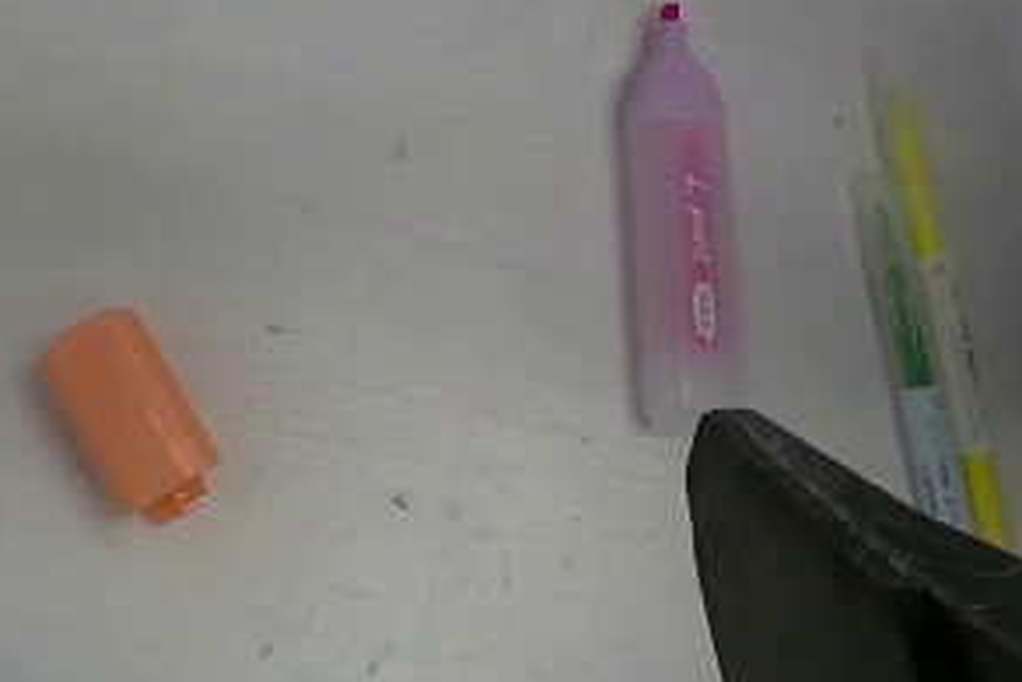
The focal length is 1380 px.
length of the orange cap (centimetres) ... 4.7
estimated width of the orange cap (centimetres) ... 2.5
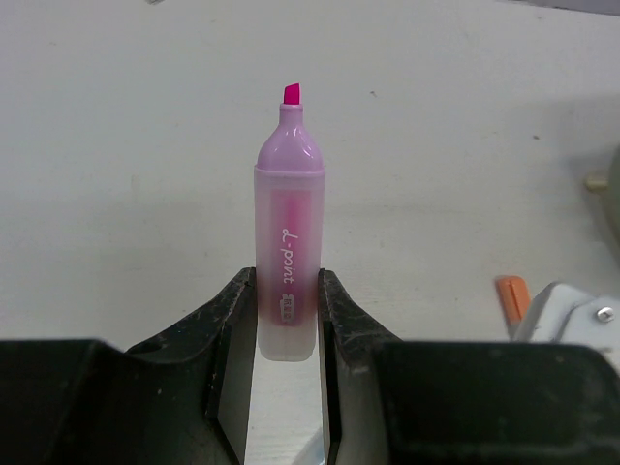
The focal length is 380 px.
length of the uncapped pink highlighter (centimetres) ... 9.9
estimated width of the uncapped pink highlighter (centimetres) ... 2.3
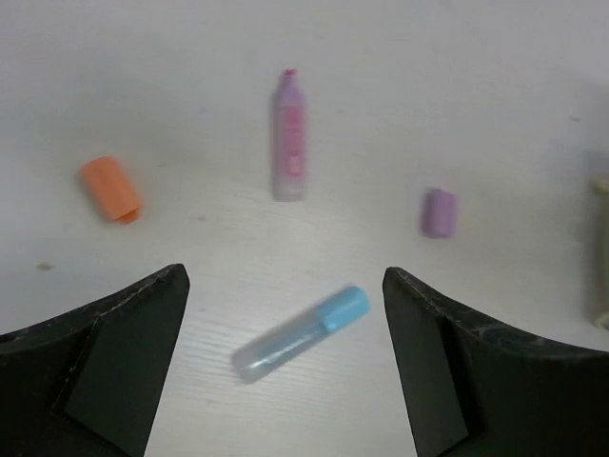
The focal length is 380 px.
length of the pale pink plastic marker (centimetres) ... 10.3
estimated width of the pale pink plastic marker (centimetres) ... 2.6
